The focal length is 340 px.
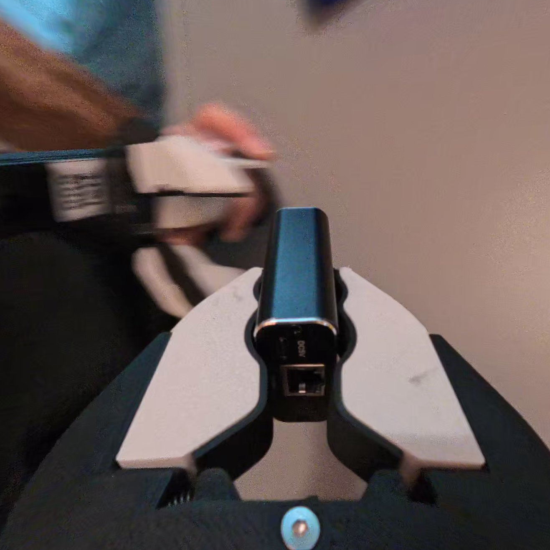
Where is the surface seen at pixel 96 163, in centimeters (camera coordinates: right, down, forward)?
(-12.1, -7.5, 24.7)

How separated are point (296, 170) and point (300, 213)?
20.8 cm

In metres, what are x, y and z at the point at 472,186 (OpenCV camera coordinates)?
(0.135, -0.059, 0.222)

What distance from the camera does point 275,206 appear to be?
0.33m

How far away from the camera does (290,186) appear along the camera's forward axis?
12.58 inches

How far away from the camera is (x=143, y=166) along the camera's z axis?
198 mm

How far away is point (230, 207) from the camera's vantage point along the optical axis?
248 mm

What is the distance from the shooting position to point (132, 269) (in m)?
0.42

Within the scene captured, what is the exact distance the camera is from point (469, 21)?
255 mm

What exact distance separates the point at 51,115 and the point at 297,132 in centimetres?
69.9

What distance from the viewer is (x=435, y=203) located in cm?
23.4

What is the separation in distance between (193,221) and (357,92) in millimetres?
190

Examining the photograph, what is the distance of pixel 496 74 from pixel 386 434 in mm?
275

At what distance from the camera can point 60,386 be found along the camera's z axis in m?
0.31

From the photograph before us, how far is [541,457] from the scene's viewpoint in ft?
0.19

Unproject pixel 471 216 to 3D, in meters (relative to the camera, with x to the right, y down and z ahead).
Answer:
(0.132, -0.039, 0.217)

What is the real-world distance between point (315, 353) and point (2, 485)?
32.4 centimetres

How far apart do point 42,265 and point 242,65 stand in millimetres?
310
